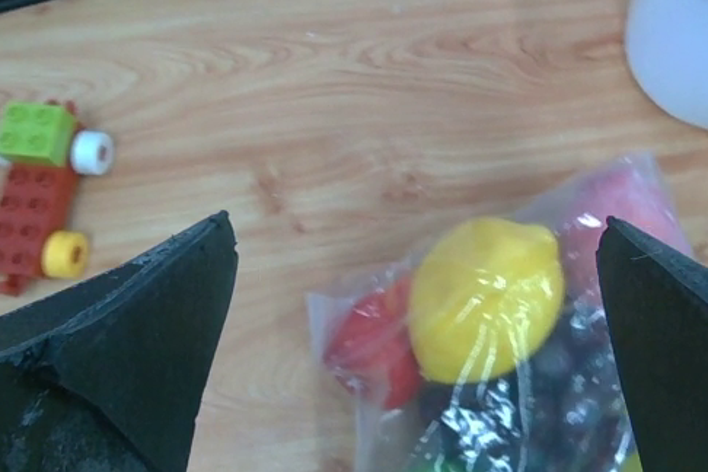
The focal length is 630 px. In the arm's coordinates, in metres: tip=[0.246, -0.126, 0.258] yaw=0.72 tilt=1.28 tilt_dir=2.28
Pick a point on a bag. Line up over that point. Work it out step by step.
Bag: at (459, 340)
Going straight down, the gripper lands at: (395, 324)
Error right in the image ≈ 0.030 m
Error up in the image ≈ -0.009 m
Image right, in the arm's axes = (cos(yaw), sin(yaw)) = (cos(0.72), sin(0.72)) = (0.752, 0.659)
Image up, in the arm's axes = (-sin(yaw), cos(yaw)) = (-0.659, 0.752)
Move = error right · image right + error up · image up = 0.030 · (0.752, 0.659) + (-0.009) · (-0.659, 0.752) = (0.028, 0.013) m
Goal = tip + move = (0.246, -0.126) + (0.028, 0.013) = (0.274, -0.113) m
Length of the move = √(0.028² + 0.013²) = 0.031 m
Already lined up (within 0.02 m)? 0.031 ≥ 0.02, so no
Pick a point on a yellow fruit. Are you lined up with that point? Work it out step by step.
Yellow fruit: at (485, 300)
Going straight down, the gripper lands at: (395, 324)
Error right in the image ≈ 0.040 m
Error up in the image ≈ 0.008 m
Image right, in the arm's axes = (cos(yaw), sin(yaw)) = (cos(0.72), sin(0.72)) = (0.752, 0.659)
Image up, in the arm's axes = (-sin(yaw), cos(yaw)) = (-0.659, 0.752)
Move = error right · image right + error up · image up = 0.040 · (0.752, 0.659) + 0.008 · (-0.659, 0.752) = (0.025, 0.032) m
Goal = tip + move = (0.246, -0.126) + (0.025, 0.032) = (0.271, -0.094) m
Length of the move = √(0.025² + 0.032²) = 0.041 m
Lined up (within 0.02 m)? 0.041 ≥ 0.02, so no
